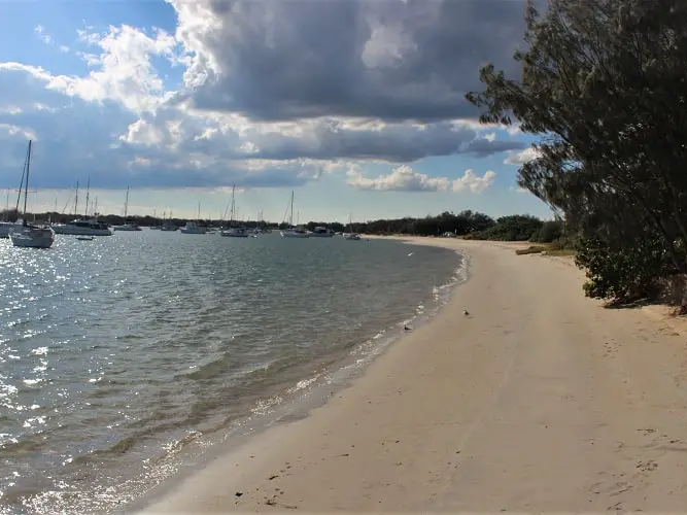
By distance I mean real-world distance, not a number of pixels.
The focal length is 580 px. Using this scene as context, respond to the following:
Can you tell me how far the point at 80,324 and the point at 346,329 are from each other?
860 centimetres

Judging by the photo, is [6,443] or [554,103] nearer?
[6,443]

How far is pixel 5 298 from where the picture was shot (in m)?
25.6

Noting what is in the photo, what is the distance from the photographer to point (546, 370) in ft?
35.7

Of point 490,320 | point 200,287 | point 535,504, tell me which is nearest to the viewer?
point 535,504

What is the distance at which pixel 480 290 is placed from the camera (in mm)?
28571

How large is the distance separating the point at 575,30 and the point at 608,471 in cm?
1208

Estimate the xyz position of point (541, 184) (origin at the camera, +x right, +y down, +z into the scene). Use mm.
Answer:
(5266, -1933, 15727)

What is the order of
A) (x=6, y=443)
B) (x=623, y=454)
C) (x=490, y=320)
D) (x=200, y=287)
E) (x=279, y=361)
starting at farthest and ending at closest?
(x=200, y=287), (x=490, y=320), (x=279, y=361), (x=6, y=443), (x=623, y=454)

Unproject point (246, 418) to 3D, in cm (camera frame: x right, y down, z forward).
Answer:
(-154, 257, 927)

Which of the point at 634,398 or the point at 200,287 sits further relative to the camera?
the point at 200,287

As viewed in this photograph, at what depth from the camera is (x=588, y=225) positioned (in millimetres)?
15096

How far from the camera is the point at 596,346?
12.9m

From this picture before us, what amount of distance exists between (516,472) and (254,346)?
1022 centimetres

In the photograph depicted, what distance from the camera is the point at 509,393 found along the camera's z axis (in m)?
9.31

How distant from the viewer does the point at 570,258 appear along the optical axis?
47.0 m

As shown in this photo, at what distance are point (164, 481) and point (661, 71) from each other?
12493 mm

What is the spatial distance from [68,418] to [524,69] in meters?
13.7

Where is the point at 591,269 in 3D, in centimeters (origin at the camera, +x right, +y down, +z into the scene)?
(830, 40, 1978)

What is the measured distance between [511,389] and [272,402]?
160 inches

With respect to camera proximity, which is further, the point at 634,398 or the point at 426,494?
the point at 634,398

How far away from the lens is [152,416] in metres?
9.31

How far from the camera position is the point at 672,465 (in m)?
5.96
